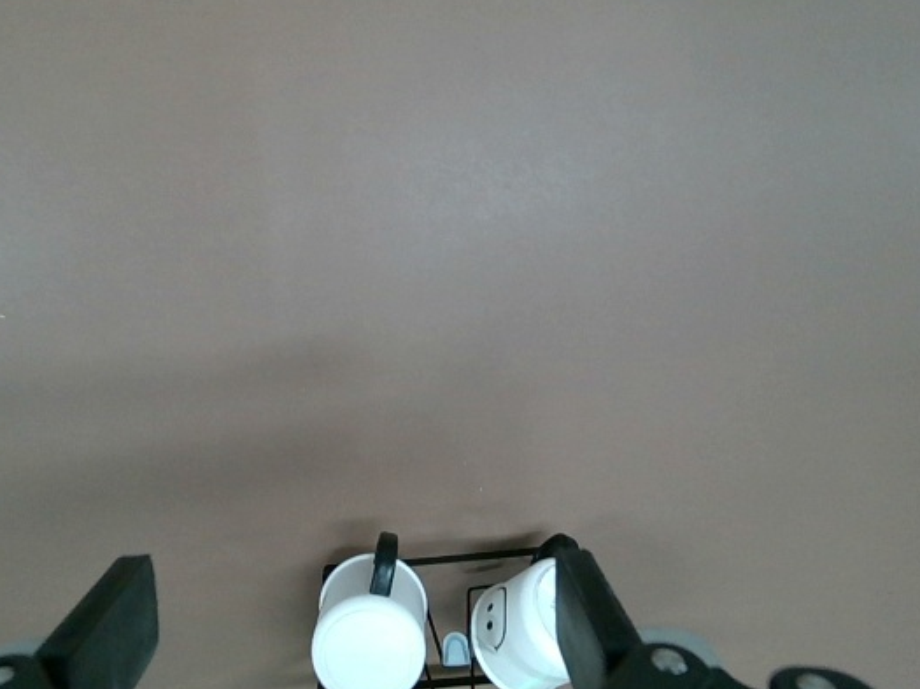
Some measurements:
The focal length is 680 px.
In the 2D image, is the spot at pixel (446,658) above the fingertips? No.
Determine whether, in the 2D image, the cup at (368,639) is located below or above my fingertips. Below.
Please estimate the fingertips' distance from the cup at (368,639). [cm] 40.3 cm.
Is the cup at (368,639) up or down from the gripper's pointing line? Down.
